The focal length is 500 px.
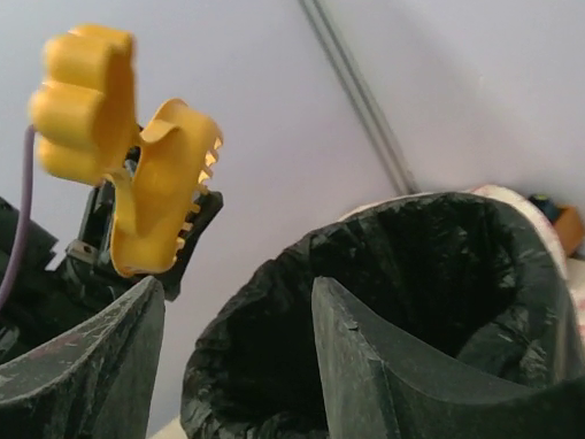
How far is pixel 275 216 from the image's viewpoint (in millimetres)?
888

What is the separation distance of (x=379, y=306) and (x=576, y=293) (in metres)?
0.33

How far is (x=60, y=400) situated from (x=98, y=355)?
2.0cm

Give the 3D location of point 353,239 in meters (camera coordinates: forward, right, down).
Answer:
(0.431, 0.051, 0.017)

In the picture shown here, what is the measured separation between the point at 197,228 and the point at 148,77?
55.2 cm

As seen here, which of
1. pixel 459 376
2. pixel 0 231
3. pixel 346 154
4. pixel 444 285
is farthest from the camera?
pixel 346 154

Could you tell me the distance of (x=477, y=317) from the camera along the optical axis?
1.289 ft

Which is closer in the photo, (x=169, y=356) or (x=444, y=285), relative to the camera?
(x=444, y=285)

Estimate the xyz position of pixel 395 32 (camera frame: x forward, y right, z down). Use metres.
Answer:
(0.752, 0.153, -0.279)

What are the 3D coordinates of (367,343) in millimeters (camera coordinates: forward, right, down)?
(94, 14, 23)

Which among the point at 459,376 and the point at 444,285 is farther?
the point at 444,285

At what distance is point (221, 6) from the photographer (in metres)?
0.80

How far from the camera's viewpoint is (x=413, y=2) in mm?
689

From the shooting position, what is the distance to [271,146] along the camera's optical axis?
0.87m

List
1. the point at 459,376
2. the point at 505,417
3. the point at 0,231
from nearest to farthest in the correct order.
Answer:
the point at 505,417 → the point at 459,376 → the point at 0,231

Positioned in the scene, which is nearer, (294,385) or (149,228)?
(149,228)

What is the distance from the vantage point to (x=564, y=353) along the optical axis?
229mm

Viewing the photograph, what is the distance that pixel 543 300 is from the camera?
0.780 feet

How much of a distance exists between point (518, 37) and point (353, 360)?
605 millimetres

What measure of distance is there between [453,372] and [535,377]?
0.16 metres

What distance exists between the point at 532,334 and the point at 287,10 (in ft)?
2.46

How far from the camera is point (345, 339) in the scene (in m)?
0.10

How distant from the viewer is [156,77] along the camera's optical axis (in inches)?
30.47
